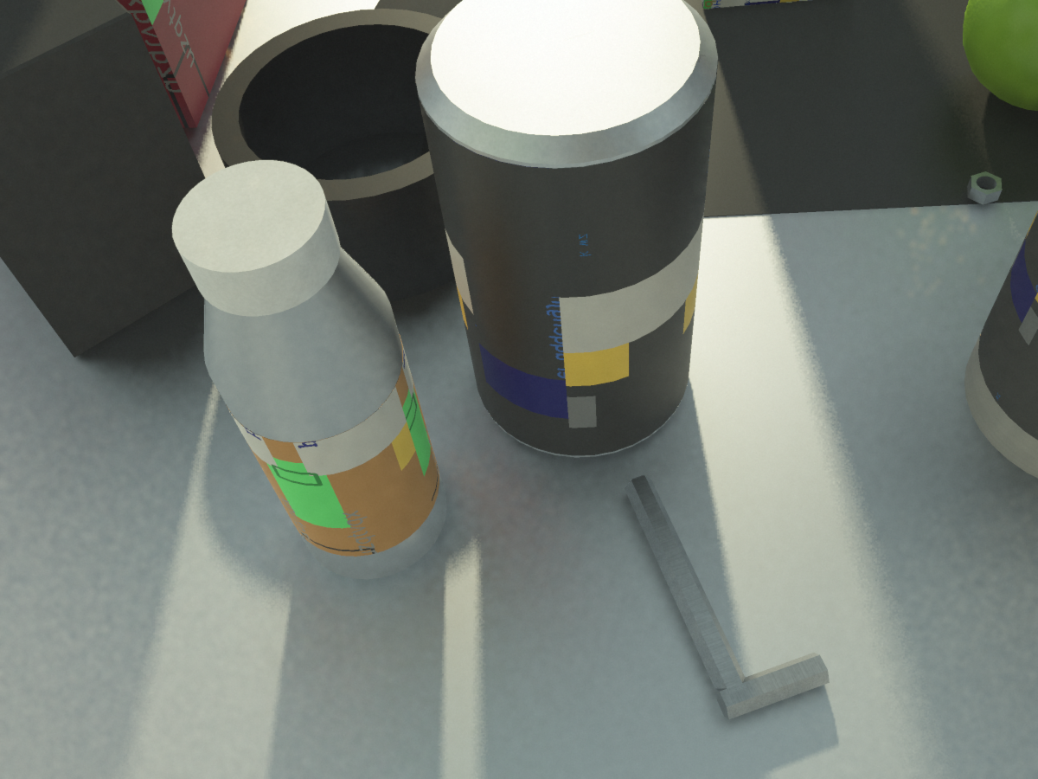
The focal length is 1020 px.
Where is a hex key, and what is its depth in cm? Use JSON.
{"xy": [707, 624], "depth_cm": 26.2}
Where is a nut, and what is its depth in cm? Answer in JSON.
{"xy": [984, 183], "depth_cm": 34.8}
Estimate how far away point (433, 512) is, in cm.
28.2
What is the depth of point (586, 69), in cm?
21.4
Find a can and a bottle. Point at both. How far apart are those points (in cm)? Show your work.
Can: at (573, 207), depth ≈ 21.4 cm
Bottle: at (311, 368), depth ≈ 21.1 cm
Offset across the image ≈ 6.4 cm
Depth offset = 21.4 − 21.1 = 0.3 cm
Total distance = √(offset across the image² + depth offset²) = √(6.4² + 0.3²) = 6.4 cm
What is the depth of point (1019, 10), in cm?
33.4
